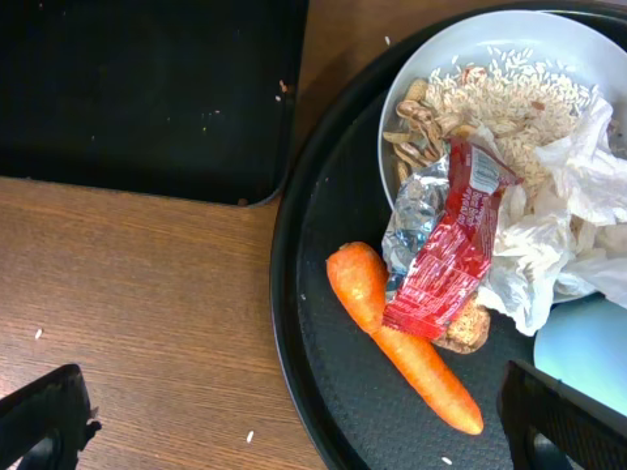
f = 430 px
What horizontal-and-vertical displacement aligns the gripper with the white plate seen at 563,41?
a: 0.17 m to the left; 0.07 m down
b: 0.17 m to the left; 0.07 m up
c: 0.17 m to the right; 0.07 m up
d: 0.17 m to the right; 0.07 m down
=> c
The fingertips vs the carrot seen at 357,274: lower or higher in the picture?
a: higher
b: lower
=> b
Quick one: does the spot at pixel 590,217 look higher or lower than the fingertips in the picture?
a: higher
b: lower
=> a
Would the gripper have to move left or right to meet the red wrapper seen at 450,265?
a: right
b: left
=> a
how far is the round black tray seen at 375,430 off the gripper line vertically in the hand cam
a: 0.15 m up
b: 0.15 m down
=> b
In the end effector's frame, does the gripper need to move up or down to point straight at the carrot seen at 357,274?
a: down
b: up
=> a
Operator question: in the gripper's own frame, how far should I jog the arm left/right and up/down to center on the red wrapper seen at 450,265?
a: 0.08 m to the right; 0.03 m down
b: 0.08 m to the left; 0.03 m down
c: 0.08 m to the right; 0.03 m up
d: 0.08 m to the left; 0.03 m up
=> a
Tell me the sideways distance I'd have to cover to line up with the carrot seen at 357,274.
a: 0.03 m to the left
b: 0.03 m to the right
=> b
